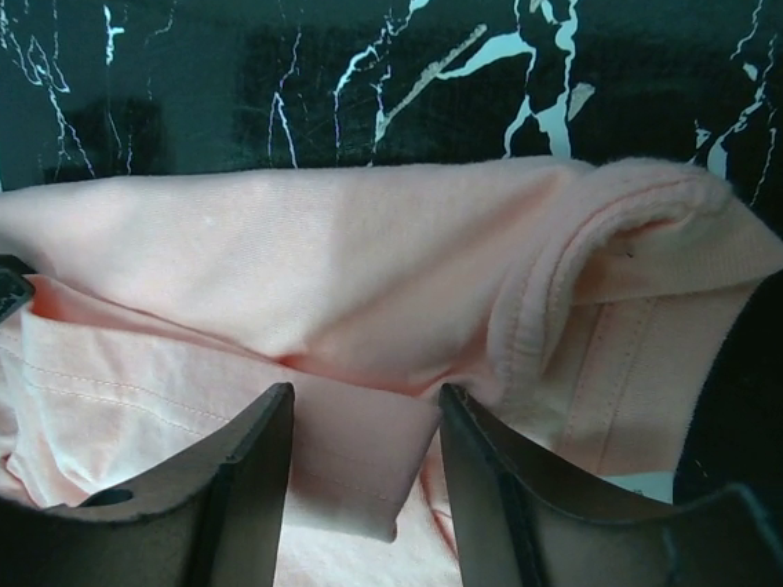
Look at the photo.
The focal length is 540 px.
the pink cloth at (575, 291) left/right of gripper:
right
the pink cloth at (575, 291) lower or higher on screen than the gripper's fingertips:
higher
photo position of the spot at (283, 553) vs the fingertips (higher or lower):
lower
